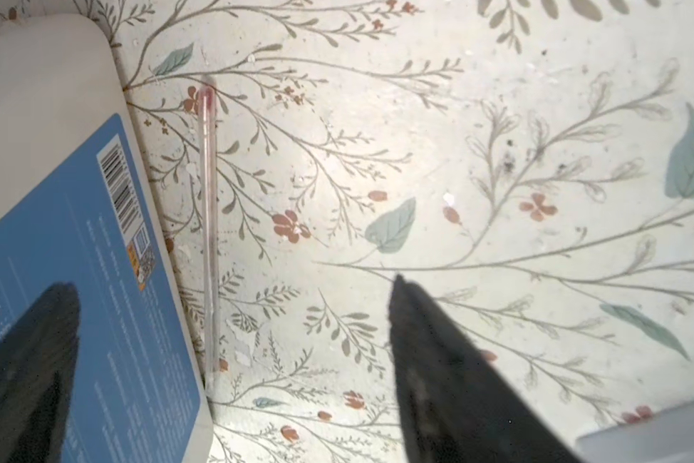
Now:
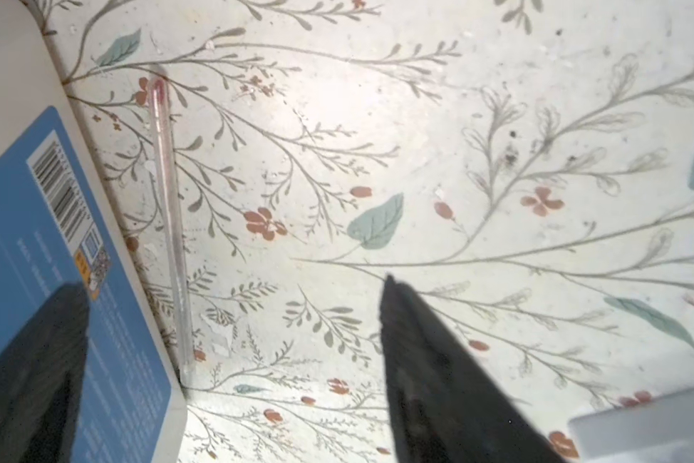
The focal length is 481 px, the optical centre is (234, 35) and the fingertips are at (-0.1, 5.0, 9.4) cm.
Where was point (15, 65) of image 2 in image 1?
[90, 69]
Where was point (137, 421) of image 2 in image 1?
[170, 419]
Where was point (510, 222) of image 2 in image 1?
[510, 227]
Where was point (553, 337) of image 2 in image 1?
[556, 346]
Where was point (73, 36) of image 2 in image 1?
[135, 49]
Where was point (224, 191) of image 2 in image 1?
[255, 193]
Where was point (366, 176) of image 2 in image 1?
[382, 181]
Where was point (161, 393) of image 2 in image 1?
[191, 400]
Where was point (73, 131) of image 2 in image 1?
[130, 134]
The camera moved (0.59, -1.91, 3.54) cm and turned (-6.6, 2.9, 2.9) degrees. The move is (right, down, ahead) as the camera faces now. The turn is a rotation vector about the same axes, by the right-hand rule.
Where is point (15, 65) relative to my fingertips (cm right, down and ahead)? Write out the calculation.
Match in image 1: (90, 69)
Lens distortion: small
Without the rotation = (90, 69) rotated by (6.6, -2.9, -2.9) degrees = (64, 22)
Parallax in x = 64 - 15 = 49 px
Pixels from centre = 64 - 234 = -170 px
Depth = (focal length * move right - pixels from centre * move ahead) / parallax = (481 * 0.59 - (-170) * 3.54) / 49 = (283.79 - (-601.8)) / 49 = 885.59 / 49 = 18.1 cm
Right of the camera = (x - centre x) * depth / focal length = (15 - 234) * 18.1 / 481 = -8.2 cm
Down from the camera = (y - centre y) * depth / focal length = (65 - 35) * 18.1 / 481 = 1.1 cm
From the fingertips = (right, down, depth) - fingertips = (-8.2, 1.1, 18.1) - (-0.1, 5.0, 9.4) = (-8.1, -3.9, 8.7) cm
Between the fingers? no
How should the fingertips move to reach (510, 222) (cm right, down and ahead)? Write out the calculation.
Match in image 1: (510, 227)
Lens distortion: small
Without the rotation = (510, 227) rotated by (6.6, -2.9, -2.9) degrees = (477, 149)
Parallax in y = 149 - 222 = -73 px
Pixels from centre = 149 - 35 = 114 px
Depth = (focal length * move down - pixels from centre * move ahead) / parallax = (481 * (-1.91) - 114 * 3.54) / (-73) = (-918.71 - 403.56) / (-73) = -1322.27 / (-73) = 18.1 cm
Right of the camera ≈ 10.5 cm
Down from the camera ≈ 6.6 cm
From the fingertips = (right, down, depth) - fingertips = (10.5, 6.6, 18.1) - (-0.1, 5.0, 9.4) = (10.6, 1.6, 8.7) cm
Between the fingers? no
